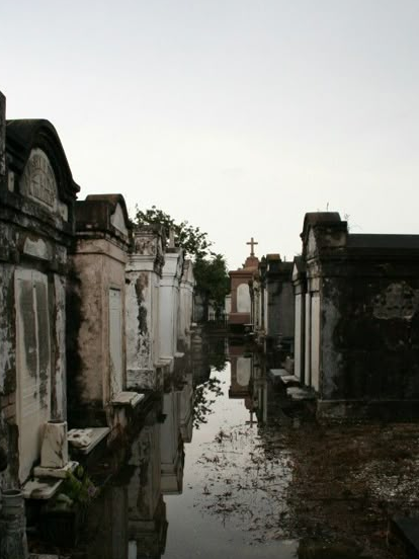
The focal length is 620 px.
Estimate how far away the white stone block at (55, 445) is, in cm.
520.7
